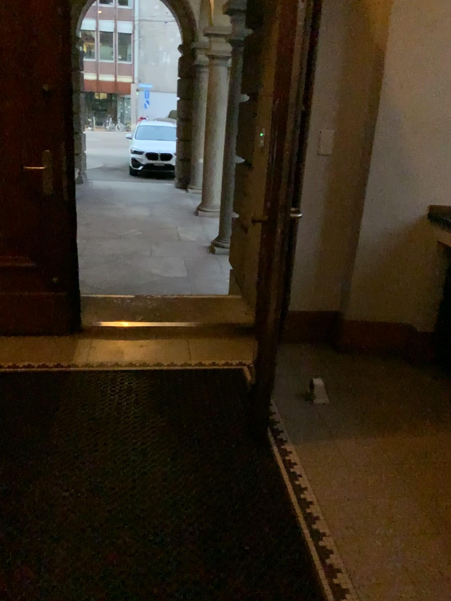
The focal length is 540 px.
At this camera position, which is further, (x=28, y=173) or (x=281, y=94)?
(x=28, y=173)

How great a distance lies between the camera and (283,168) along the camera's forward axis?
91.2 inches

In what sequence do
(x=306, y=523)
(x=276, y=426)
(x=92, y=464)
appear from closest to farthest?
(x=306, y=523)
(x=92, y=464)
(x=276, y=426)

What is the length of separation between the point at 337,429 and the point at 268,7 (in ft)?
8.48

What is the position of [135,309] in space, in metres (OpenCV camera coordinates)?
(-0.63, 0.06, 3.79)

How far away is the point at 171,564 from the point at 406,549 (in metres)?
0.82

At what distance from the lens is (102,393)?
2794mm

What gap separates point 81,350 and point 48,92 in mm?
1469

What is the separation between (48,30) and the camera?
280 cm

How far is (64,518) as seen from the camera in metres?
1.94

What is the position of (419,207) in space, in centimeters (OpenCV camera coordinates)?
(113, -54, 314)

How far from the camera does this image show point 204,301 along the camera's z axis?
398 cm

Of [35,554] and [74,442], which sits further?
[74,442]

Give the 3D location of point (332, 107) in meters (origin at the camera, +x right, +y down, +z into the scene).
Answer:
(0.61, -1.10, 3.06)

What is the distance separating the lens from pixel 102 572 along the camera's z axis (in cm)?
174

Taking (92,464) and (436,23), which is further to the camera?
(436,23)

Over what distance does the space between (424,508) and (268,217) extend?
4.25 ft

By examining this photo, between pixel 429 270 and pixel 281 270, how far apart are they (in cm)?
137

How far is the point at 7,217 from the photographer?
3.14 meters

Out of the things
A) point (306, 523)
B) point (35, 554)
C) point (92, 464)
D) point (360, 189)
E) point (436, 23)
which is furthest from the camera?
point (360, 189)

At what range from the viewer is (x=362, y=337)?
338 centimetres

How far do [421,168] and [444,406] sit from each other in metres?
1.32

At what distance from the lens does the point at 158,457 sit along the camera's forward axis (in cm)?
232
